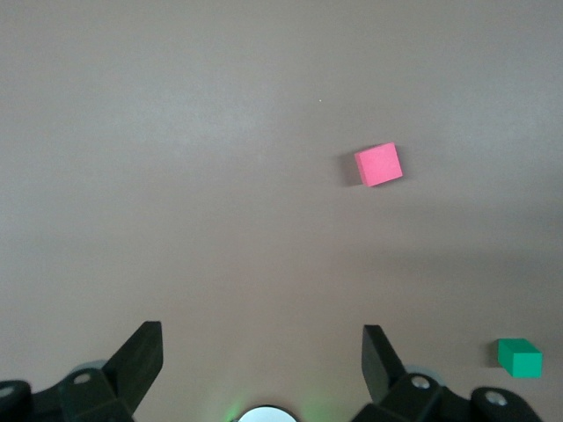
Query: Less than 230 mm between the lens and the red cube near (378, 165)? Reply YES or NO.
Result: NO
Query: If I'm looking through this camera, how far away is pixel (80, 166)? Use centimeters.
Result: ~67.7 cm
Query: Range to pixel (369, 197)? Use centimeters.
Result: ~63.9 cm
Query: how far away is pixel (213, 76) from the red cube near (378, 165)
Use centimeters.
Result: ~34.0 cm
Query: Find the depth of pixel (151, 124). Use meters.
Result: ~0.650 m
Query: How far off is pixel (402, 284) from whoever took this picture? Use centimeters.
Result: ~66.3 cm
